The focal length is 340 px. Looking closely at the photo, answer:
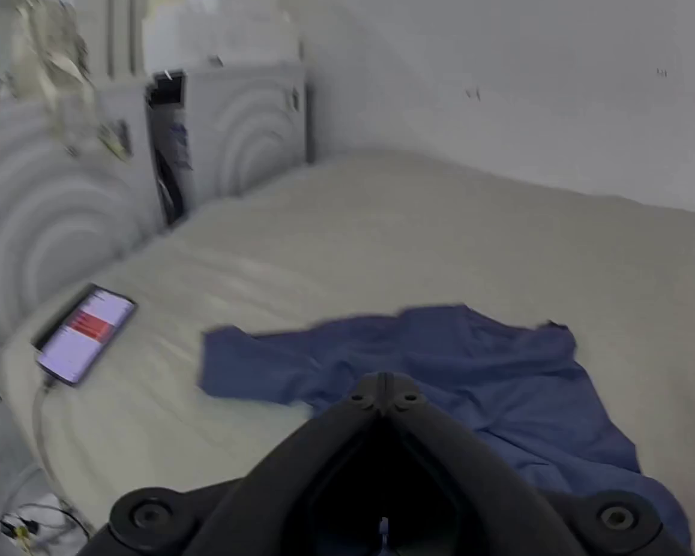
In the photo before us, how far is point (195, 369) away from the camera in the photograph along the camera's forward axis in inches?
14.39

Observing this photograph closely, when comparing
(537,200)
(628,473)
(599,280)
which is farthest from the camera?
(537,200)

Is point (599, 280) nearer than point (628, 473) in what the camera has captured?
No

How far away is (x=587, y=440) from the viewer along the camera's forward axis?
10.78 inches

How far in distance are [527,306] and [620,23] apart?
1010mm

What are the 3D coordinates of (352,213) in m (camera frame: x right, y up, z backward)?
(0.008, 0.131, -0.683)

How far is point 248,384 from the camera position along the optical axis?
32.4 centimetres

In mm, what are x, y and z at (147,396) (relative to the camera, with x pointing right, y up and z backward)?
(-223, -137, -329)

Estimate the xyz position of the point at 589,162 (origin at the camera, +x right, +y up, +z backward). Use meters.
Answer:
(0.809, 0.367, -0.900)

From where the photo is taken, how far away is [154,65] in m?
0.638

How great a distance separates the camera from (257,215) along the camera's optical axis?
66.5 centimetres

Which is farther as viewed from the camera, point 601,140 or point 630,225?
point 601,140

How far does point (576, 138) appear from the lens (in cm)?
87.9

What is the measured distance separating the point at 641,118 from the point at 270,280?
1.202 meters

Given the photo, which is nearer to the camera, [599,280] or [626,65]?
[599,280]

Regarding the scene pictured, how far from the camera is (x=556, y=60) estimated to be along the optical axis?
774 mm

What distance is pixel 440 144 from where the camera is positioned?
1098mm

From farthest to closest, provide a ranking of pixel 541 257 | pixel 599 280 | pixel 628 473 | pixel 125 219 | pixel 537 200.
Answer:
pixel 537 200 → pixel 125 219 → pixel 541 257 → pixel 599 280 → pixel 628 473

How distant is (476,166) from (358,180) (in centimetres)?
44.4

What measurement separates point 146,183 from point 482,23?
3.519 ft

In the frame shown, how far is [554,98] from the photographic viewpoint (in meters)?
0.844

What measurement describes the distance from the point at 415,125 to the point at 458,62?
0.270 meters

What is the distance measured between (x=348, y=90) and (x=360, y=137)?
0.608 feet
